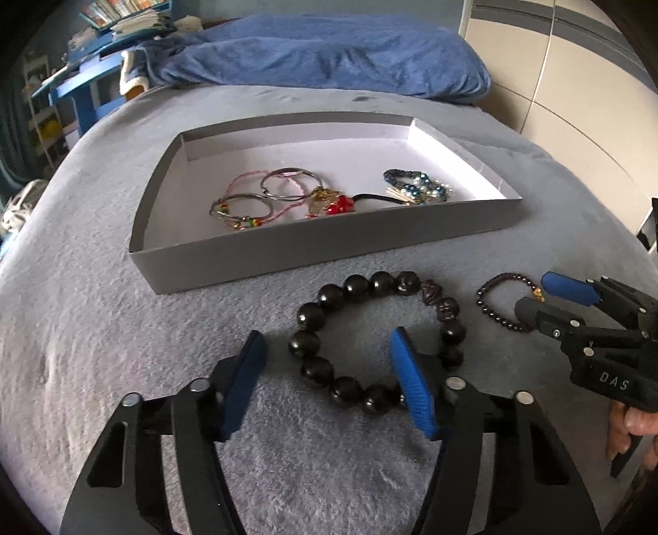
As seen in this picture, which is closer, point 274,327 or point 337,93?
point 274,327

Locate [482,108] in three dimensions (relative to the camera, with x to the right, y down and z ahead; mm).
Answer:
(1024, -1098, 1202)

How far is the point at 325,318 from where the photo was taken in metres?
0.120

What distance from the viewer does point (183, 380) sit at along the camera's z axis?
0.097 meters

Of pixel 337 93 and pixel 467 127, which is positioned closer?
pixel 467 127

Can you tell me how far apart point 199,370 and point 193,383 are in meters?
0.037

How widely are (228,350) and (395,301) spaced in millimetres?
91

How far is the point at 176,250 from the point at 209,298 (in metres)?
0.035

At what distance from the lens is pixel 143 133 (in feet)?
0.994

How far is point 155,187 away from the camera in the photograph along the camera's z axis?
5.66 inches

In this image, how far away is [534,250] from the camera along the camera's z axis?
18.4 cm

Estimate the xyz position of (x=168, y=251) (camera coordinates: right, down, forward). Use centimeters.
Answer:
(-7.5, -0.9, 10.1)

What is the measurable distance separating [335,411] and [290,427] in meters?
0.021

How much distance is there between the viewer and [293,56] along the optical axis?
598 mm

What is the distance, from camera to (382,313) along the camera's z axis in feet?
0.431

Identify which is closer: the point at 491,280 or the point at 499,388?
the point at 499,388

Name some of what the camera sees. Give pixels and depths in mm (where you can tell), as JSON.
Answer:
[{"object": "big black bead bracelet", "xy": [372, 342]}, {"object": "grey bed cover", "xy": [103, 329]}, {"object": "shallow grey tray", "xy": [288, 251], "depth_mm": 129}]

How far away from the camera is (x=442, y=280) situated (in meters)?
0.150
